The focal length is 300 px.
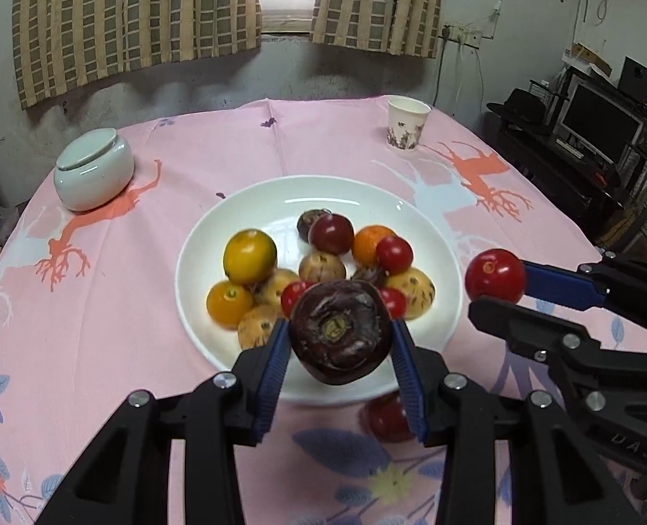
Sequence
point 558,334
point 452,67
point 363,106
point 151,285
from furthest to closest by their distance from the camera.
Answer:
point 452,67 > point 363,106 > point 151,285 > point 558,334

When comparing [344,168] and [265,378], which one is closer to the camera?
[265,378]

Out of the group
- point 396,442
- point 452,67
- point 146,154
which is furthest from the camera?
point 452,67

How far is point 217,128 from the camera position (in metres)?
0.48

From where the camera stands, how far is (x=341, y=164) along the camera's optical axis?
419mm

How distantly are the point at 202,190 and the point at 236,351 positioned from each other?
0.24m

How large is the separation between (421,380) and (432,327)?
0.17 meters

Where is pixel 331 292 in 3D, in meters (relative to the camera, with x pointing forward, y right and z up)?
(0.115, 0.003, -0.012)

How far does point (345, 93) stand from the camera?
3.295 feet

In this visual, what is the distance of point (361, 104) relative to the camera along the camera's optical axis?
590 mm

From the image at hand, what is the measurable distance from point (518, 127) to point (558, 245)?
1.10 m

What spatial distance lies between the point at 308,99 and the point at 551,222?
0.93 metres

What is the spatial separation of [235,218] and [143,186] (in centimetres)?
18.9

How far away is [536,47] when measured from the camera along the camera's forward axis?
894 mm

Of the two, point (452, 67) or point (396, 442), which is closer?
point (396, 442)

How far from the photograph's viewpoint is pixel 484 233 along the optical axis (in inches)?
13.28

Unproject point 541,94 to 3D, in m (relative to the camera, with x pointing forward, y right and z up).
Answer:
(0.987, 1.072, 0.822)

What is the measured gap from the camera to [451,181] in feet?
1.34

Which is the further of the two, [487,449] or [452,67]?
[452,67]

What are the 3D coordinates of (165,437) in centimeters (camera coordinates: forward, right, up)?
(6.5, -4.5, -5.0)

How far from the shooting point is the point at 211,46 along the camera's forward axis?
66.5 cm

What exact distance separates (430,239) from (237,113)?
0.46 metres

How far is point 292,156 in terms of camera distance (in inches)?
16.58
